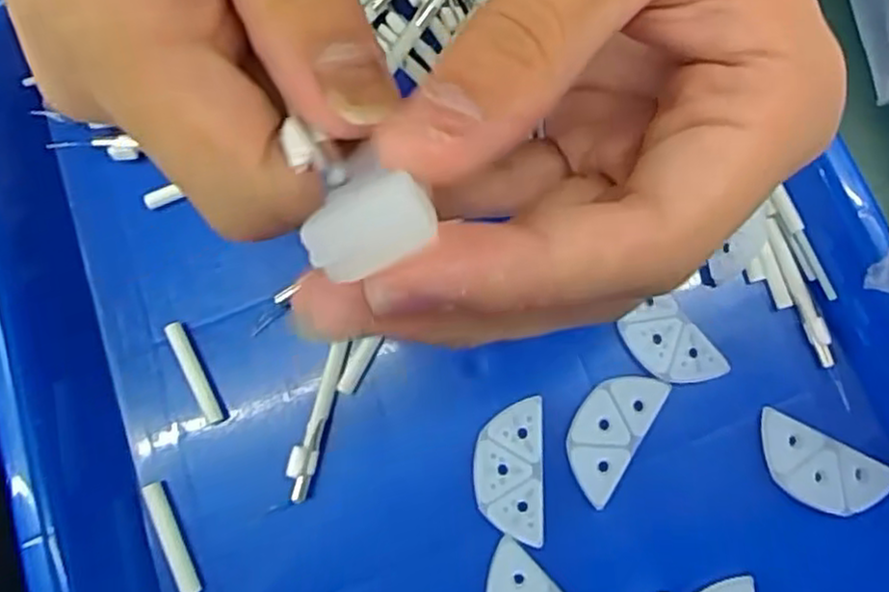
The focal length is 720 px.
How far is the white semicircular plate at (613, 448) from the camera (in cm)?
21.0
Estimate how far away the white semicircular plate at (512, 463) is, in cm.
20.6
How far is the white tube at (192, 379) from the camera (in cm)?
21.9
